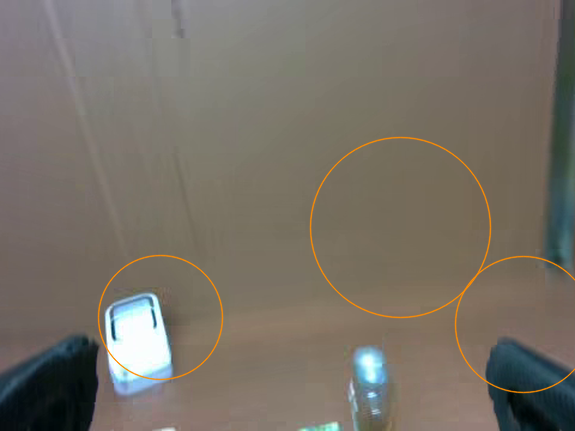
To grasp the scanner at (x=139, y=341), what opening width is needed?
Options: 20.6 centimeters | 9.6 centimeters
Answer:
9.6 centimeters
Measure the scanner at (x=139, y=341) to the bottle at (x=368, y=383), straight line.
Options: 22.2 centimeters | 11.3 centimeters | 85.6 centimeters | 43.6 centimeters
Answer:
43.6 centimeters
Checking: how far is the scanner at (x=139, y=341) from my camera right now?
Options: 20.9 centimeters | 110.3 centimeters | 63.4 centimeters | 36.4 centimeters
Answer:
63.4 centimeters
